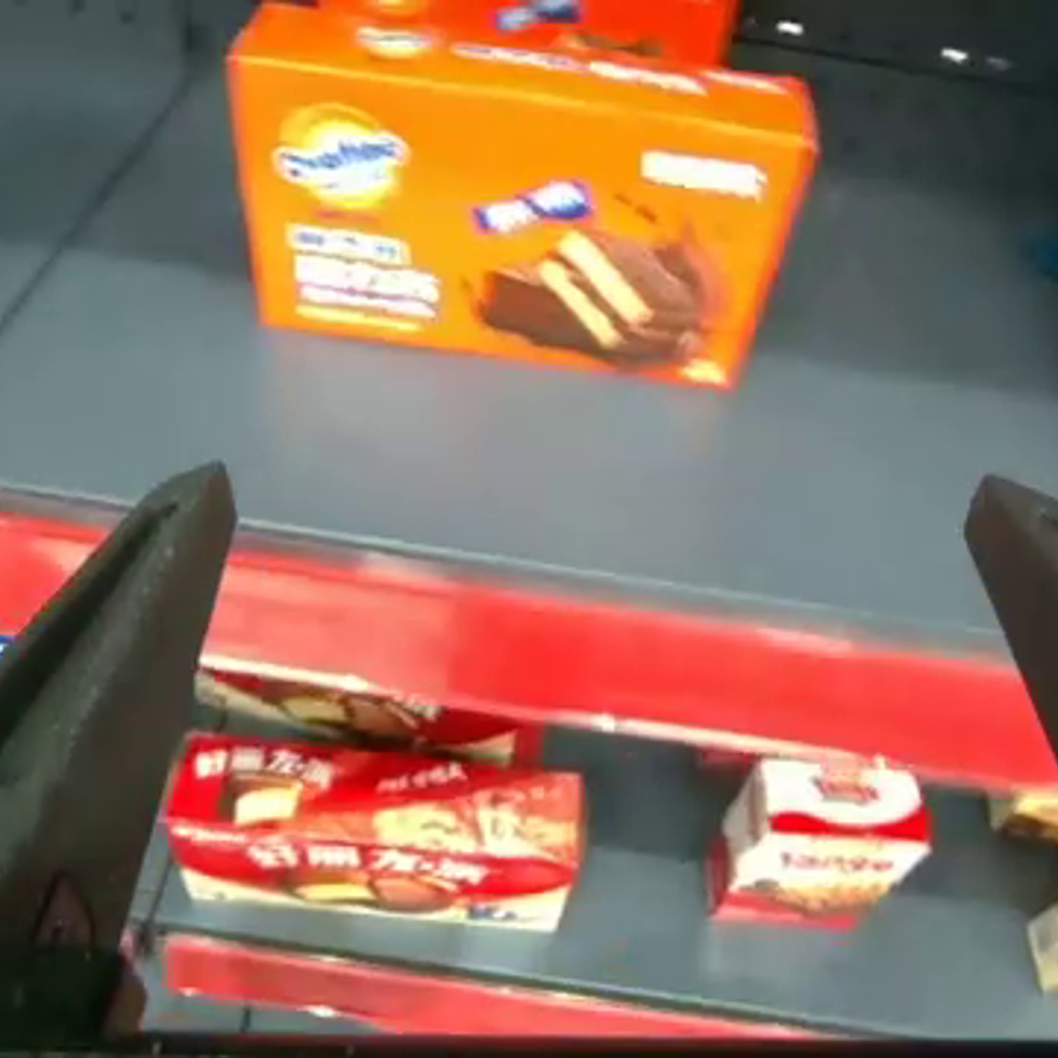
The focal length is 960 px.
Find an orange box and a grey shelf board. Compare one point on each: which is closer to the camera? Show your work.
Orange box: pixel (521, 204), depth ≈ 31.5 cm
Grey shelf board: pixel (927, 974), depth ≈ 66.8 cm
Comparison: 31.5 < 66.8
Answer: orange box
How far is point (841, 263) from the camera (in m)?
0.441
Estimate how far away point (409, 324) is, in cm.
35.5
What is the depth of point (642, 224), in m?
0.320
